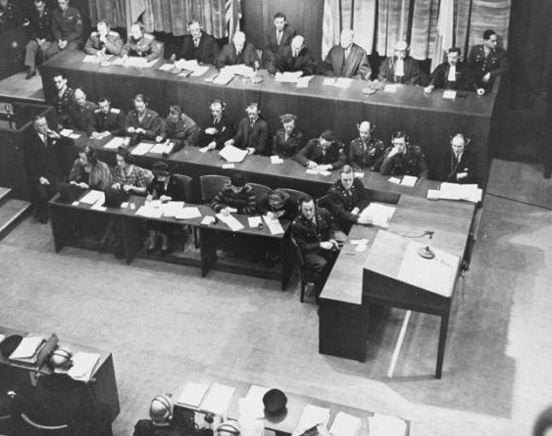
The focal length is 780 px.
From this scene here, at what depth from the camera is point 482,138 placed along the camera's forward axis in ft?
32.5

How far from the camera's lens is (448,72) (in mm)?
10846

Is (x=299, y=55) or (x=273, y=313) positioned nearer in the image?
(x=273, y=313)

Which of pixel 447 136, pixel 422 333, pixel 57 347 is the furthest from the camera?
pixel 447 136

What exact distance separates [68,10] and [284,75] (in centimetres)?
447

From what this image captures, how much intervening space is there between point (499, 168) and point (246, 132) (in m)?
3.82

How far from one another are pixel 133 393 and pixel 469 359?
136 inches

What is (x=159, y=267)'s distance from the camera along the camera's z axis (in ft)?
32.0

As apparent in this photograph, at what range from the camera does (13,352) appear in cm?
723

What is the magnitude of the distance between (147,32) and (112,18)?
759 millimetres

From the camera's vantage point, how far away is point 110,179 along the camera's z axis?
10.0 meters

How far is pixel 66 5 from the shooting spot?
1317 centimetres

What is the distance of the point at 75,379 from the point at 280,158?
15.0 feet

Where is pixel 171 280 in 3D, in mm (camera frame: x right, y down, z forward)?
(-1278, 764, 9509)

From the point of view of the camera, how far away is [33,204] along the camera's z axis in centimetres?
1069

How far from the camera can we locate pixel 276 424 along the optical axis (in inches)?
252

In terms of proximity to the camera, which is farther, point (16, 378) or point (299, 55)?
point (299, 55)

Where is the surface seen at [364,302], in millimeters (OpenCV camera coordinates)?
(872, 832, 7712)

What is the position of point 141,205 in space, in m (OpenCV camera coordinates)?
(-1.68, -0.16, 9.75)

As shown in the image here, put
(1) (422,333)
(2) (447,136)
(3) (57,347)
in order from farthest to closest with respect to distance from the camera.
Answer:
(2) (447,136), (1) (422,333), (3) (57,347)

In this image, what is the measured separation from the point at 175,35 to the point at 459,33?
4.88 metres

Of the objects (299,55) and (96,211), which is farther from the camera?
(299,55)

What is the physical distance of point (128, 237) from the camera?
9.73m
